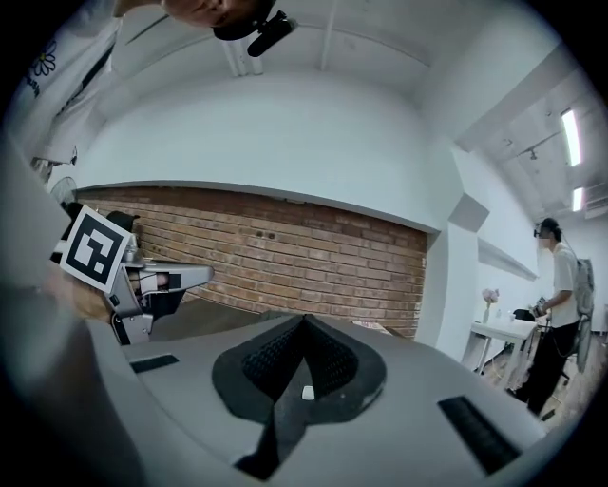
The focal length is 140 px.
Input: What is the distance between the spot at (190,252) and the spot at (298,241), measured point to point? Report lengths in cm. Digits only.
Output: 69.2
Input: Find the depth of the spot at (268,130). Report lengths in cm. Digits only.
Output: 76.2
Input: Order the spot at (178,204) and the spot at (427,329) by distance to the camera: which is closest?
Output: spot at (427,329)
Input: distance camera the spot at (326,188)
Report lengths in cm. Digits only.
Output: 72.1
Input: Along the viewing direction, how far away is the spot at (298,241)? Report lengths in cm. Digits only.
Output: 81.1
